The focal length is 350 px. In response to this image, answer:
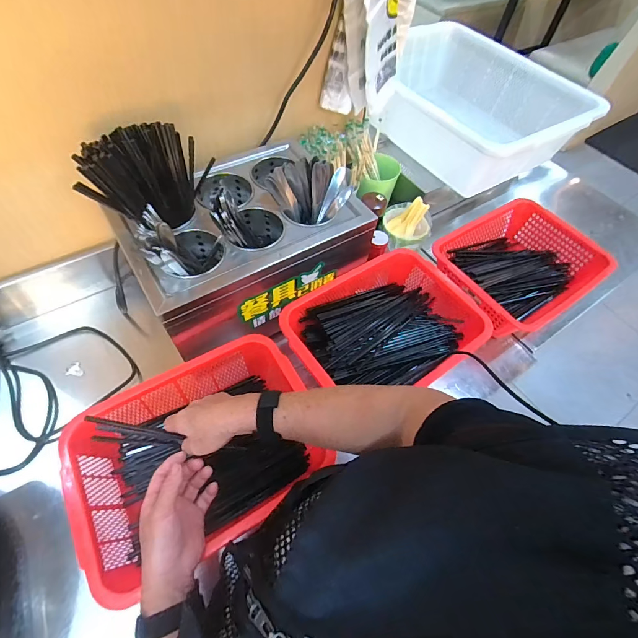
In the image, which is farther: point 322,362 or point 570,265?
point 570,265

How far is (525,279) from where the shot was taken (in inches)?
32.45

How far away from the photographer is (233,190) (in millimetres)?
686

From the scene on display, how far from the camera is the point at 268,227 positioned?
0.649 metres

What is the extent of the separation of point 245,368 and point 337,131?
0.560m

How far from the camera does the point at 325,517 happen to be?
243mm

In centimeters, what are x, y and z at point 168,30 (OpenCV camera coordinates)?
(-22.9, -43.7, 53.0)

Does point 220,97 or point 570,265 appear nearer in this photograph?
point 220,97

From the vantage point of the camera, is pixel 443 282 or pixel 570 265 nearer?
pixel 443 282

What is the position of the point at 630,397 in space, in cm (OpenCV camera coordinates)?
(128.6, 32.6, 144.1)

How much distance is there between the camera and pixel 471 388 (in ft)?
2.259

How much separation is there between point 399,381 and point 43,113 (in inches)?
27.94

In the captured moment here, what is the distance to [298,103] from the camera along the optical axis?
73.5 cm

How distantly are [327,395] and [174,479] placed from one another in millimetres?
217

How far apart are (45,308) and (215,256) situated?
1.462 feet

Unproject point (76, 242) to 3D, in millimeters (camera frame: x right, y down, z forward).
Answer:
(-463, -146, 668)

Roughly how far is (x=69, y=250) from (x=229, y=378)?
39.8 centimetres

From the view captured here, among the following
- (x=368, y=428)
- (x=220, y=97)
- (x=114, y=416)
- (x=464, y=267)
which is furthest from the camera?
(x=464, y=267)

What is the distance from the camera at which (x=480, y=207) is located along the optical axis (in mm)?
1142

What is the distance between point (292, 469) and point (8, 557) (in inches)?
17.23

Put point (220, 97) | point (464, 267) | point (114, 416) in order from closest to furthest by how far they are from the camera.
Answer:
point (114, 416)
point (220, 97)
point (464, 267)

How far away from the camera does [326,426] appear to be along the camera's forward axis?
1.334 feet

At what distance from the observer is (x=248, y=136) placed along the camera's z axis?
2.324 ft
